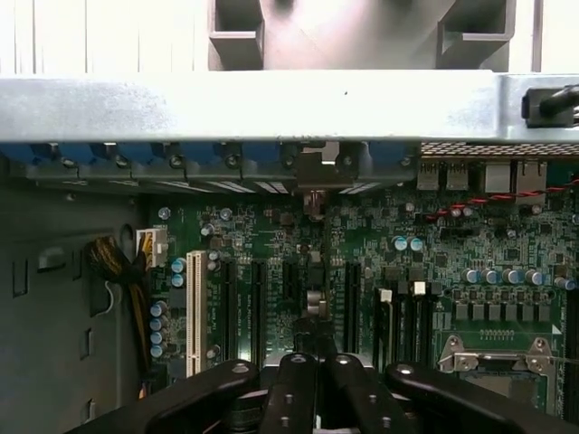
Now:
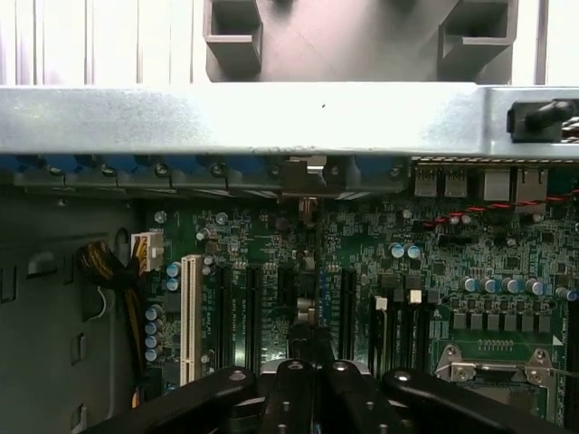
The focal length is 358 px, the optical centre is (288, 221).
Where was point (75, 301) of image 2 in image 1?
[83, 296]
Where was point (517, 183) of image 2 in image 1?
[517, 175]
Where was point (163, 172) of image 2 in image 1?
[177, 163]
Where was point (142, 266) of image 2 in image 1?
[148, 261]
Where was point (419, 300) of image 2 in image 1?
[423, 292]
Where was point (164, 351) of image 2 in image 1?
[169, 347]
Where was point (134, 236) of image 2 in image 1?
[139, 232]
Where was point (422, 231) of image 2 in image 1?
[424, 224]
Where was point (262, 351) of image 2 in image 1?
[267, 345]
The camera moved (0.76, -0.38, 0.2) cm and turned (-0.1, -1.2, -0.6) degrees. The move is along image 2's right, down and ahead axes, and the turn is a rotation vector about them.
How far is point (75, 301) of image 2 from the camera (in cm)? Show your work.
In image 1: (83, 296)
Lens distortion: small
Corrected for the turn = (83, 296) rotated by (0.1, 1.2, 0.6) degrees = (92, 292)
Disparity in x = 92 - 75 = 17 px
Pixels from centre = 92 - 288 = -196 px
Depth = (focal length * move right - pixels from centre * move ahead) / disparity = (358 * 0.76 - (-196) * 0.2) / 17 = (272.08 - (-39.2)) / 17 = 311.28 / 17 = 18.3 cm
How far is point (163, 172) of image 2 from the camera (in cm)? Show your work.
In image 1: (177, 163)
Lens distortion: small
Corrected for the turn = (177, 163) rotated by (0.1, 1.2, 0.6) degrees = (186, 162)
Disparity in x = 186 - 163 = 23 px
Pixels from centre = 186 - 288 = -102 px
Depth = (focal length * move right - pixels from centre * move ahead) / disparity = (358 * 0.76 - (-102) * 0.2) / 23 = (272.08 - (-20.4)) / 23 = 292.48 / 23 = 12.7 cm
